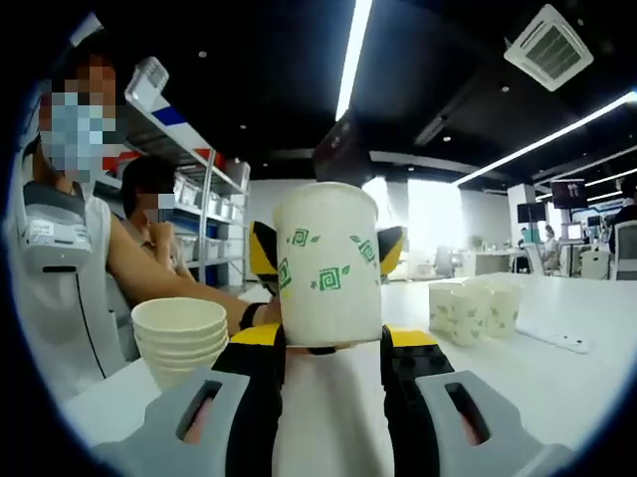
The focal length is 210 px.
Q1. will need to grip the white paper cup, how wide is it
Measure in m.
A1. 0.055

Q2. Could you estimate how far the white paper cup is from the camera in m?
A2. 0.102

